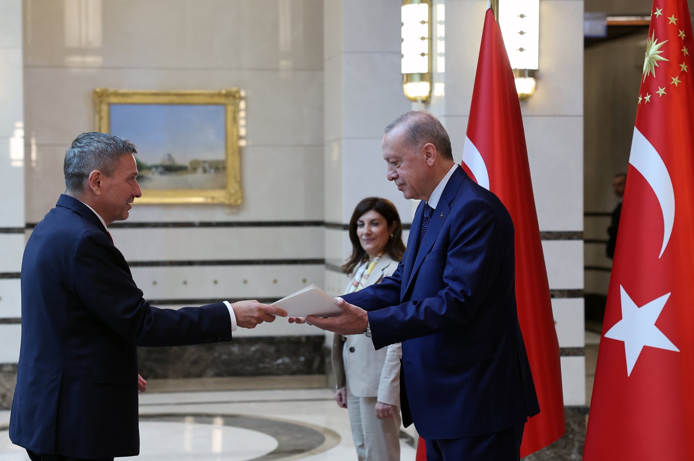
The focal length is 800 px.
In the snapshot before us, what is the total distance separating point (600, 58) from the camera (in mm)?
11203

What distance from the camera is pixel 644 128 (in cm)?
374

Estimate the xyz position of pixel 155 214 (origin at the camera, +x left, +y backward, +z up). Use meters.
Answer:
(1.88, -7.86, 0.16)

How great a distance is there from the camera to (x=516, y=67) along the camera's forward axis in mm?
4762

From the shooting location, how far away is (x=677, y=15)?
3.72 m

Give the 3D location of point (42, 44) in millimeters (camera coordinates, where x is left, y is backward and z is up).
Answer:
(2875, -7594, 1754)

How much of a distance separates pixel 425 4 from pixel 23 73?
3.80 meters

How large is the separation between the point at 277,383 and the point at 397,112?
2844 mm

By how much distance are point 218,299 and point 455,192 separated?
5.52 m

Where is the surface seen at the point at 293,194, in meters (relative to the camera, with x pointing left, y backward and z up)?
(0.53, -8.05, 0.36)

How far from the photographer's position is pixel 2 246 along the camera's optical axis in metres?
6.80

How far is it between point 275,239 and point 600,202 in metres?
5.34

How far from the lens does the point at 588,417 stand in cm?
376

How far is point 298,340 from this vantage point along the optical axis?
26.4 feet

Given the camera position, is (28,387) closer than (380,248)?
Yes

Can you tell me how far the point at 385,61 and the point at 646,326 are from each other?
4041mm

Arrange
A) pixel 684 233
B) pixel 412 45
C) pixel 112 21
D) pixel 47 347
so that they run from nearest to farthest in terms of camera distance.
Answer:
pixel 47 347, pixel 684 233, pixel 412 45, pixel 112 21

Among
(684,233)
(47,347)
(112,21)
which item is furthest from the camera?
(112,21)

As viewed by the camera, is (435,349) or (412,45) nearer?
(435,349)

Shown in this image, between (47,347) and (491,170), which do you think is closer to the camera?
(47,347)

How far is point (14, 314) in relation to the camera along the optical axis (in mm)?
6828

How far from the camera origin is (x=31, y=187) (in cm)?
759

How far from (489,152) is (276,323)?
4408 mm
